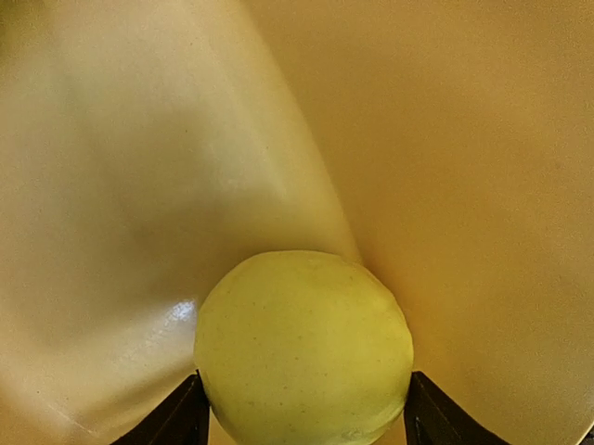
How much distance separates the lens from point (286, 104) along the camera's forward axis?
103mm

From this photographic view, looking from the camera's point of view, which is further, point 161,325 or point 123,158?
point 161,325

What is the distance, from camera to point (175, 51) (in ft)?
0.292

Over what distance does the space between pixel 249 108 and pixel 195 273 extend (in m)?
0.065

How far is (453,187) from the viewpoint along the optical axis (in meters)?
0.061

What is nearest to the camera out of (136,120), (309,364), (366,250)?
(309,364)

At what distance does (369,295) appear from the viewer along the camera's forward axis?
3.30 inches

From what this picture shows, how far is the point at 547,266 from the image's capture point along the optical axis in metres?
0.047

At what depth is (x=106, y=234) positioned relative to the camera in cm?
9.9

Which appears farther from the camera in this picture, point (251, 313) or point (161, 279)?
point (161, 279)

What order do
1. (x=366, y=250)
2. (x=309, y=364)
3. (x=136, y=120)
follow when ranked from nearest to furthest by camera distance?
(x=309, y=364), (x=136, y=120), (x=366, y=250)

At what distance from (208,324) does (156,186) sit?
5.1 centimetres

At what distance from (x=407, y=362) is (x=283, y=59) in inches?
3.88

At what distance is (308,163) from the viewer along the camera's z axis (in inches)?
4.44

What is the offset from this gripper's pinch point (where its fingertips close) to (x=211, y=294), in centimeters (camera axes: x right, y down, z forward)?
(-3.1, -3.2, 0.4)

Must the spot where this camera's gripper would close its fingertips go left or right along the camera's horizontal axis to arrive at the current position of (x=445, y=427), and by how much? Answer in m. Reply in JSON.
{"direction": "right", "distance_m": 0.034}

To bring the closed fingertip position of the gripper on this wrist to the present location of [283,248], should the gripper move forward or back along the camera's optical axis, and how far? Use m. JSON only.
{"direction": "forward", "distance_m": 0.031}

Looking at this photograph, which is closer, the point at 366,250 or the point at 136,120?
the point at 136,120

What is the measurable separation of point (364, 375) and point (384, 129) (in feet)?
0.199

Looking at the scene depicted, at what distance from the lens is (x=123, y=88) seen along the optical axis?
87 mm

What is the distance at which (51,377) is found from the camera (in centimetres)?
10.2

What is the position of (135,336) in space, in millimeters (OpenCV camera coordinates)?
(-70, 45, 114)

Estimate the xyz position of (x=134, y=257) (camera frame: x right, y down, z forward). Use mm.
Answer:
(-63, 11, 105)

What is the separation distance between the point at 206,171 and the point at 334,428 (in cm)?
9.1

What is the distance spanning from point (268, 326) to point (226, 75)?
8.3cm

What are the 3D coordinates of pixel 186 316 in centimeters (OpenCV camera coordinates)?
(-4.8, 3.6, 12.0)

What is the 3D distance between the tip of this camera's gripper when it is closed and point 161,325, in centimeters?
6.5
